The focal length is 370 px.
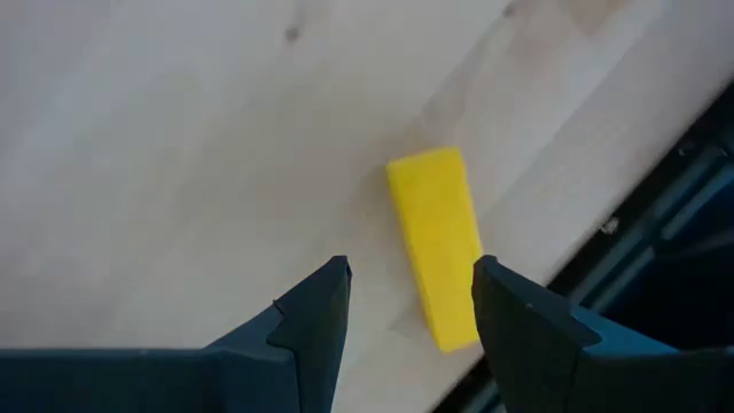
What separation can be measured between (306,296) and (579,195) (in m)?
0.142

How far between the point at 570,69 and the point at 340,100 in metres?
0.094

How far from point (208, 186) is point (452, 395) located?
0.152 meters

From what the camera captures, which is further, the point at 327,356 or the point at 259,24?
the point at 259,24

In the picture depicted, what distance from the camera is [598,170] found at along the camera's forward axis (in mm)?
165

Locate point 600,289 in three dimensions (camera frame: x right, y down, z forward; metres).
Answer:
(0.110, 0.038, 0.176)

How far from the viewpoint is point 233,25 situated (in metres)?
0.119

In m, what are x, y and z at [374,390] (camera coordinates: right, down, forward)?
(0.002, 0.085, 0.174)

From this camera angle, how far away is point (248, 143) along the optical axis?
13.1 centimetres

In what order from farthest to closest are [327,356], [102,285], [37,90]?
[102,285] > [37,90] > [327,356]

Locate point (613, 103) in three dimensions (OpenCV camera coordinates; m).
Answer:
(0.104, -0.045, 0.157)

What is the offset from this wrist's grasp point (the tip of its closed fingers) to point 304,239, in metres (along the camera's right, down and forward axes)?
(-0.036, -0.008, 0.036)

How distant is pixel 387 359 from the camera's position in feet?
0.560

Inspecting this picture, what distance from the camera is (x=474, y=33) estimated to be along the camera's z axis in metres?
0.135

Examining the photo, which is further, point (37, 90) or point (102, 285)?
point (102, 285)

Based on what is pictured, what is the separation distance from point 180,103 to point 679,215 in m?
0.213

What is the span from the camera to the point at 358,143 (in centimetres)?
13.9

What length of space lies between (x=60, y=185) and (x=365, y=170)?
103mm

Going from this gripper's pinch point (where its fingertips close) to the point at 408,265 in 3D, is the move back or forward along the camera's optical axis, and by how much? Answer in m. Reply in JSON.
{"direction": "forward", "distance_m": 0.049}

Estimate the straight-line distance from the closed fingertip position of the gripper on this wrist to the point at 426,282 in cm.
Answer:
3.7

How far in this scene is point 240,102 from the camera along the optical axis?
126mm

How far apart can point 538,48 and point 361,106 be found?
0.239 feet

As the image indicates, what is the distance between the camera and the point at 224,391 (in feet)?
0.122

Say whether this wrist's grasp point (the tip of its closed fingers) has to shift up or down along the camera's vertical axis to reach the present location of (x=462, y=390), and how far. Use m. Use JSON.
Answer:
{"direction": "down", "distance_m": 0.072}

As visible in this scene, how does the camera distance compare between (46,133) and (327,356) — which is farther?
(46,133)

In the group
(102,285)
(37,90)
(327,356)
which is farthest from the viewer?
(102,285)

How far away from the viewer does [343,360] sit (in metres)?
0.166
